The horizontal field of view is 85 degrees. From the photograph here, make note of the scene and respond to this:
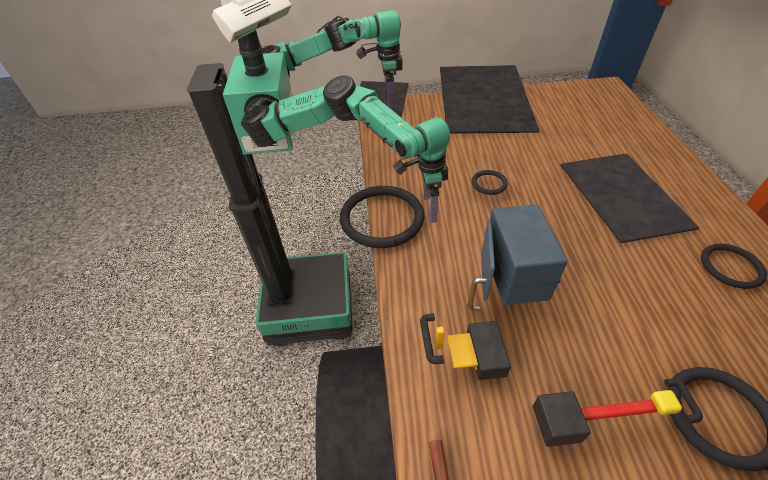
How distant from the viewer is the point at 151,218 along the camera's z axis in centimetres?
279.6

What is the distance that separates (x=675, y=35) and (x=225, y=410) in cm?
408.0

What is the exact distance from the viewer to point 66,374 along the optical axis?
6.770ft

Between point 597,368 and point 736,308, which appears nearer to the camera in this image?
point 597,368

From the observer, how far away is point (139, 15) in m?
3.22

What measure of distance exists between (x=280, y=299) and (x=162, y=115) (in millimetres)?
2630

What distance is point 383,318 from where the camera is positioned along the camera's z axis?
1.28 metres

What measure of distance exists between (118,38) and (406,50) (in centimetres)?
231.8

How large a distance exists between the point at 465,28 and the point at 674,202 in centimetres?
260.5

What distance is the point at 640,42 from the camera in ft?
10.21

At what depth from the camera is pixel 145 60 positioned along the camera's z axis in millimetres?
3469

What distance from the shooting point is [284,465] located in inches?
68.87

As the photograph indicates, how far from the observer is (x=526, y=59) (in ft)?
12.44

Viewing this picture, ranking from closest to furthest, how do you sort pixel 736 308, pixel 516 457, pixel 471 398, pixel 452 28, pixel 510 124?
pixel 516 457, pixel 471 398, pixel 736 308, pixel 510 124, pixel 452 28

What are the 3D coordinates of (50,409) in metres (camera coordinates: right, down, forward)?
(-1.548, 0.787, 1.948)

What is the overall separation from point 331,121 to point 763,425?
3.18 meters

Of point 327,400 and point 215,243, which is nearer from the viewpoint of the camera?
point 327,400

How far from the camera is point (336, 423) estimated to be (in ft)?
4.65

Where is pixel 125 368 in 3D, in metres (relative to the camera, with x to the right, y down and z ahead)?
(-1.277, 0.635, 2.073)

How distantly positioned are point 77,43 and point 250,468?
137.89 inches

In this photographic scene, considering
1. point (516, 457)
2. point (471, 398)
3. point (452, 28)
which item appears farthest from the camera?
point (452, 28)

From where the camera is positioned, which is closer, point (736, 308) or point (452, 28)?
point (736, 308)

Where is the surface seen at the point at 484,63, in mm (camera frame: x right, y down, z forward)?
(905, -1589, 3779)
